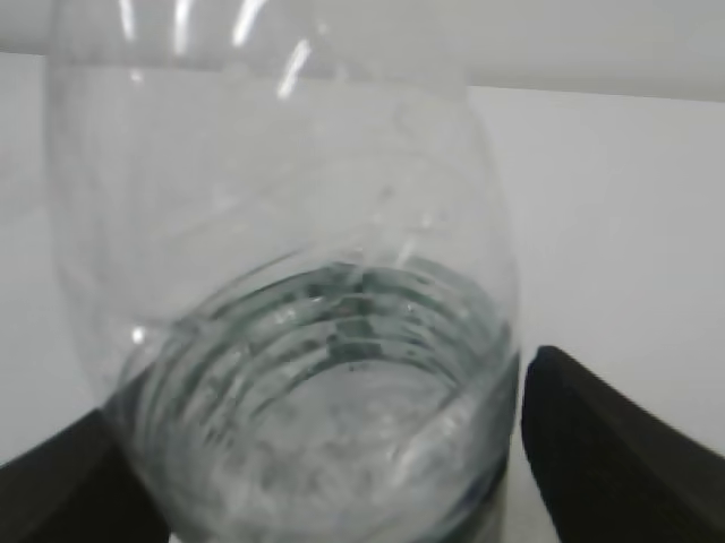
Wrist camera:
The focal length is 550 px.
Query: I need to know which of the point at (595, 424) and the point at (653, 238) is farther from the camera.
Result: the point at (653, 238)
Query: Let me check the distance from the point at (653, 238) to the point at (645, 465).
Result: about 19.1 centimeters
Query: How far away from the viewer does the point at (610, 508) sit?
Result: about 8.0 centimeters
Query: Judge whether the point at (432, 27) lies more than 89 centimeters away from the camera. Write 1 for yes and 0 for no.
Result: 0
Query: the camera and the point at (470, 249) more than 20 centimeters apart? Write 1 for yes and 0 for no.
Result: 1
